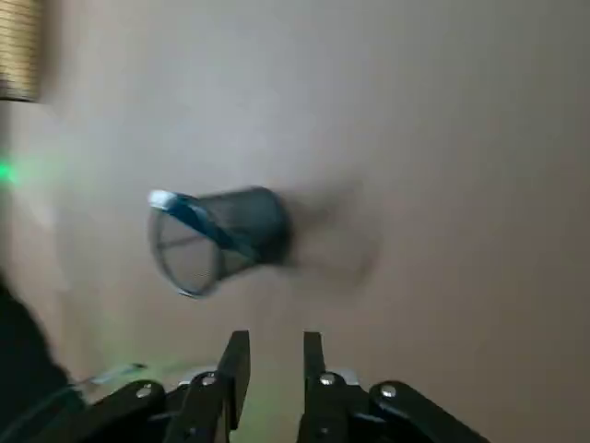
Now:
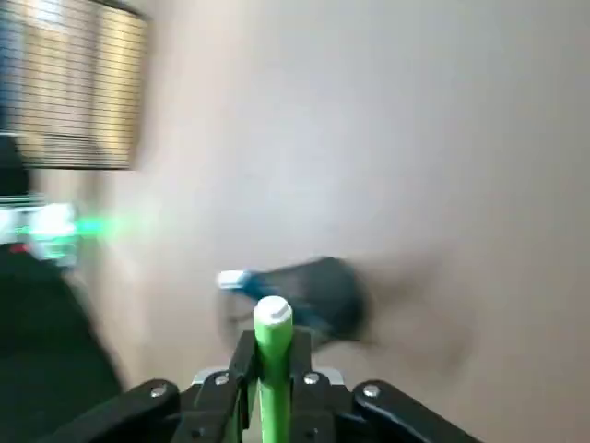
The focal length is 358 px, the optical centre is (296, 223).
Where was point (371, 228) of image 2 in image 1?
[296, 157]
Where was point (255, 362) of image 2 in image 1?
on the gripper
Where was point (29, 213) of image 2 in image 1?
out of view
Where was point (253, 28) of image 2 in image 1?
out of view
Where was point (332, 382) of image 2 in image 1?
on the gripper
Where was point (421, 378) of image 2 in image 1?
[335, 290]
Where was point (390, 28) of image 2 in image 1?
out of view
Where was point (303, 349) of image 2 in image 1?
on the gripper
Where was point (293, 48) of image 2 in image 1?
out of view
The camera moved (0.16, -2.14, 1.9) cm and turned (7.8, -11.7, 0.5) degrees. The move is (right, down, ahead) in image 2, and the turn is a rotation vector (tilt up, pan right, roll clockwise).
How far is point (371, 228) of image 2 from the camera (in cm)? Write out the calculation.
Match in image 1: (296, 157)
Lens distortion: small
Without the rotation = (296, 157) rotated by (-7.8, 11.7, -0.5) degrees = (369, 205)
Shift in y = 205 − 228 = -23 px
Pixels from centre = 205 − 223 = -18 px
Depth = (focal length × move down − pixels from centre × move ahead) / shift = (358 × (-2.14) − (-18) × 1.9) / (-23) = (-766.12 − (-34.2)) / (-23) = -731.92 / (-23) = 31.8 cm
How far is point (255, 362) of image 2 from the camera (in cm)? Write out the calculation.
Match in image 1: it moves with the camera, so can't triangulate
Depth by eye ≈ 13.2 cm
